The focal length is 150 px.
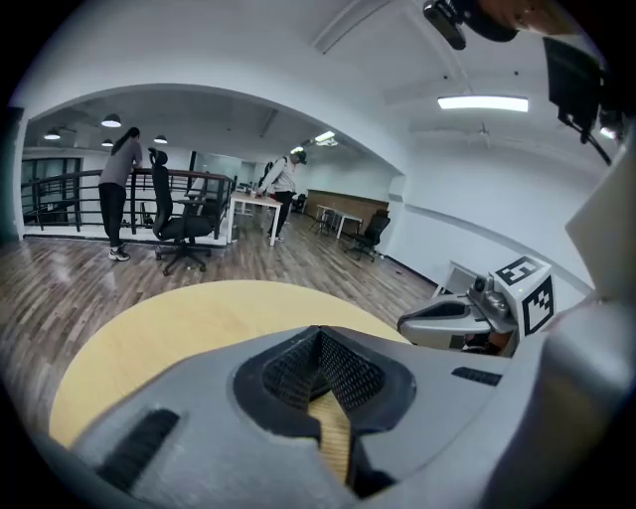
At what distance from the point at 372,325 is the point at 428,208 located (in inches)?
141.28

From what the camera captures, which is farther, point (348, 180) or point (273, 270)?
point (348, 180)

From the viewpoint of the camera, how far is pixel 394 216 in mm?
3496

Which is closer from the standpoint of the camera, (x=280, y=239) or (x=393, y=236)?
(x=280, y=239)

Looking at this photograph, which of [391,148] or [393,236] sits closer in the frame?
[391,148]

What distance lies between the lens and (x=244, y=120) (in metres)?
3.933

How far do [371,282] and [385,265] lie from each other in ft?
3.860

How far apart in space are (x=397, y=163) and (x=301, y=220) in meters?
3.773

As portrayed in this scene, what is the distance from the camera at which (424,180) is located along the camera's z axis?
2819 mm

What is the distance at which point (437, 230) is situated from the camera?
2.726 metres

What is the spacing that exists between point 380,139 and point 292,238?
273.3 cm

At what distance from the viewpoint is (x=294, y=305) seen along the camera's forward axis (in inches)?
12.31

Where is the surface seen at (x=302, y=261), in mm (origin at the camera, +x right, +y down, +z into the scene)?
(-245, 126, 2255)

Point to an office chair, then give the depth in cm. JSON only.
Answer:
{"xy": [184, 228], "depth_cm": 105.7}

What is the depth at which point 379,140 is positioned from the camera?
2412mm

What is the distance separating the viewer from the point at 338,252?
3.200 meters

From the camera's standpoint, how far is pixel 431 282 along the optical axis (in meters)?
2.813

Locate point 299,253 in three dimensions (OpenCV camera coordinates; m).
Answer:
(-0.329, -0.011, 2.552)
